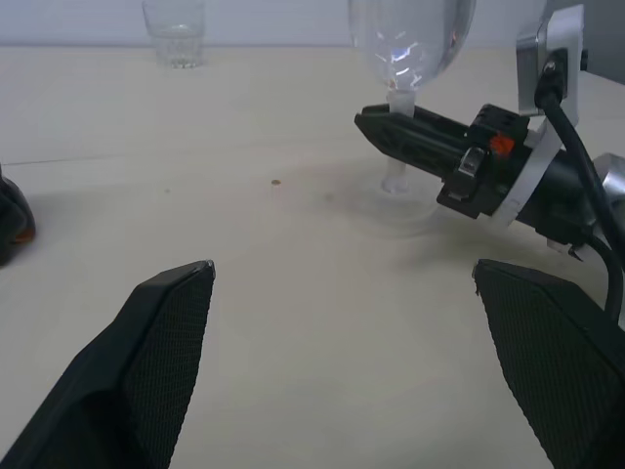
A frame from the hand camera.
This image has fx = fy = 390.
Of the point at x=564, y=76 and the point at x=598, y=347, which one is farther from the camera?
the point at x=564, y=76
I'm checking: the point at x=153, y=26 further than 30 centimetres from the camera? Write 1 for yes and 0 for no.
1
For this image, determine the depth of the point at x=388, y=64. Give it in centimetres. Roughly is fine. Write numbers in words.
twenty-two centimetres
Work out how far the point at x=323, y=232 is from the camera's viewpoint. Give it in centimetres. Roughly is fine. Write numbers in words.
twenty-eight centimetres
